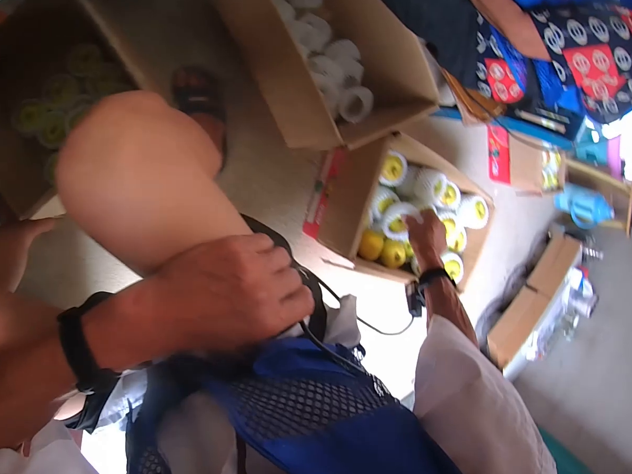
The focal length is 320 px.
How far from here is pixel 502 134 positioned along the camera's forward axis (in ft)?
3.230

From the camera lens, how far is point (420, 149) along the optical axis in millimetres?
623

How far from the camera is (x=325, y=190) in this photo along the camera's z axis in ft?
2.416

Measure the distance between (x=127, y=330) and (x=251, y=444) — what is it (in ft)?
0.391

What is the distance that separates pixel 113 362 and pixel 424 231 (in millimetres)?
564

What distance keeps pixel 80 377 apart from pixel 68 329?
39 millimetres

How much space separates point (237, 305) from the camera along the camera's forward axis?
0.217 meters

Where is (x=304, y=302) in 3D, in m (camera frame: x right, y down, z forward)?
(-0.009, 0.053, 0.259)

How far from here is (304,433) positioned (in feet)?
0.621

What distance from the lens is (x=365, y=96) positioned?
67.1 cm

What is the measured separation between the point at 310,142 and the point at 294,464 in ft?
1.632

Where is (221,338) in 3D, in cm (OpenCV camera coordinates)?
(-6.6, 7.3, 21.6)

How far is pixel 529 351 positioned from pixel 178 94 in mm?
1636

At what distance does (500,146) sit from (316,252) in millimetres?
810

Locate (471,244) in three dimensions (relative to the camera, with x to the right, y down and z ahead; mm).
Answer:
(428, 10, 813)

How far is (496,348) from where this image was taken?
47.15 inches

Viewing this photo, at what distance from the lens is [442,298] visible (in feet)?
1.644

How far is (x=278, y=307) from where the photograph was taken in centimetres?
23.8
